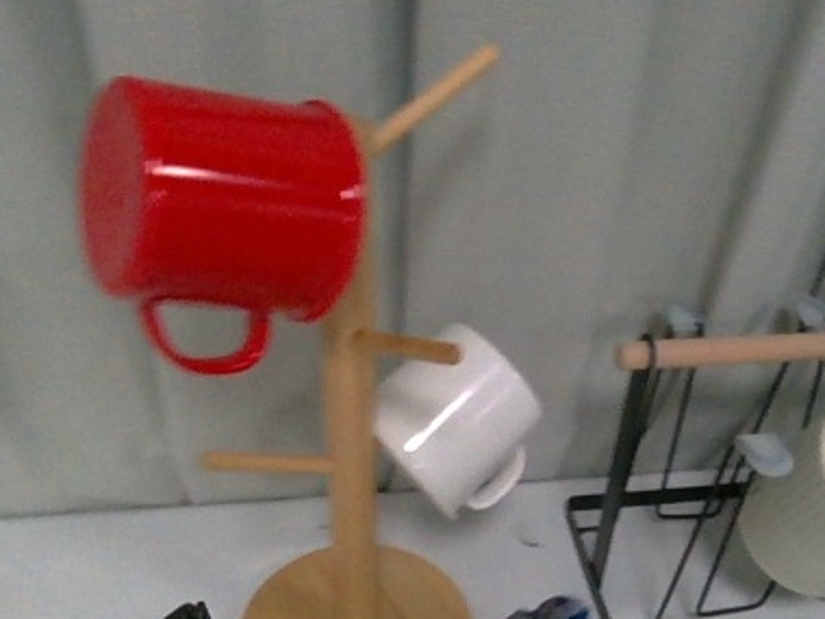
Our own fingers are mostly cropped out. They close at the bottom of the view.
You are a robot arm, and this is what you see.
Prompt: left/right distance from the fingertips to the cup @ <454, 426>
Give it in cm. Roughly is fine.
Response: 2 centimetres left

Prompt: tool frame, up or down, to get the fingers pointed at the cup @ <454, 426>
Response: Down

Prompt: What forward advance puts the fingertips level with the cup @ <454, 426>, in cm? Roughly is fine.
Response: About 25 centimetres

